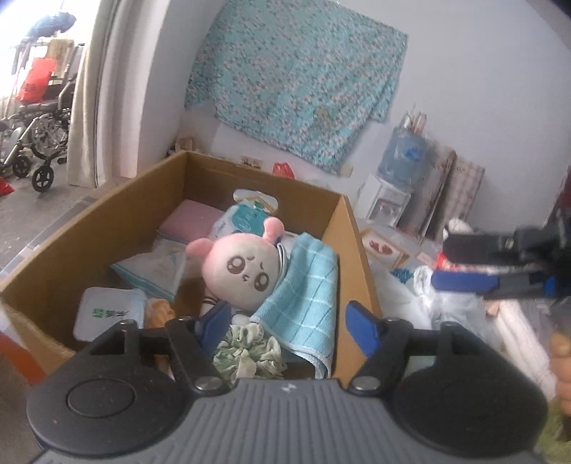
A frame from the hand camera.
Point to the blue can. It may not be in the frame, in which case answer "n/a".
n/a
distance camera the spot at column 106, row 139
I need it in centimeters.
131.4 cm
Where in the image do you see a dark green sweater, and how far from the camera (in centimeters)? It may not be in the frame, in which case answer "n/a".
n/a
Please tell me whether the spot at column 181, row 77 or the spot at column 352, row 245 is farther from the camera.
the spot at column 181, row 77
